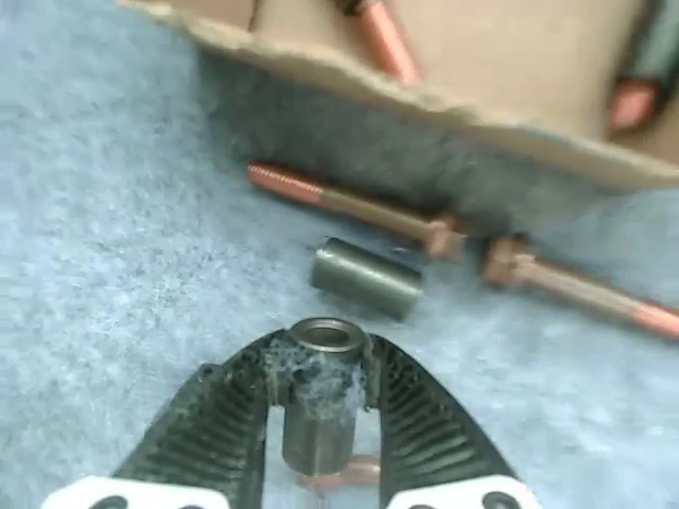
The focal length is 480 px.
distance from camera to the sleeve seen at column 316, row 435 (meters): 0.108
the spot at pixel column 298, row 431 depth from viewpoint (meters): 0.110
camera-nearest of the spot at pixel column 87, row 418 and the spot at pixel column 302, row 21: spot at pixel column 302, row 21
farther target (the spot at pixel column 333, row 134, the spot at pixel column 32, row 338): spot at pixel column 32, row 338
camera depth of the spot at pixel column 295, row 50 (meters): 0.109
3D distance between the sleeve seen at column 316, row 435 and the spot at pixel column 601, row 206 (meters): 0.109
